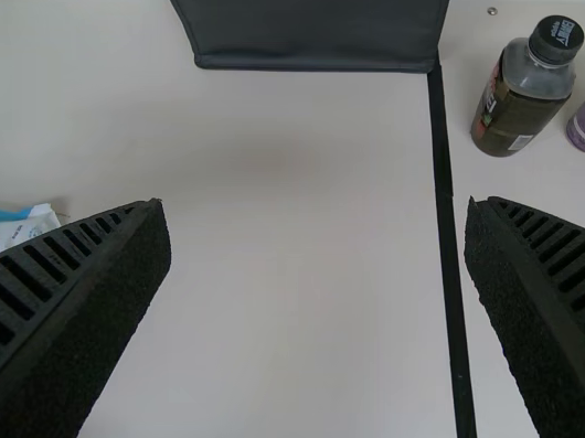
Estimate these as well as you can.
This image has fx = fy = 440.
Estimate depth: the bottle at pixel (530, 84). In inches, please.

15.1 inches

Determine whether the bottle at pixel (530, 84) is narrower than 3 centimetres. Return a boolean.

False

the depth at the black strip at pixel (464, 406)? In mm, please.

387 millimetres

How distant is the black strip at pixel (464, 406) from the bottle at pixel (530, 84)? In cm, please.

29.5 centimetres

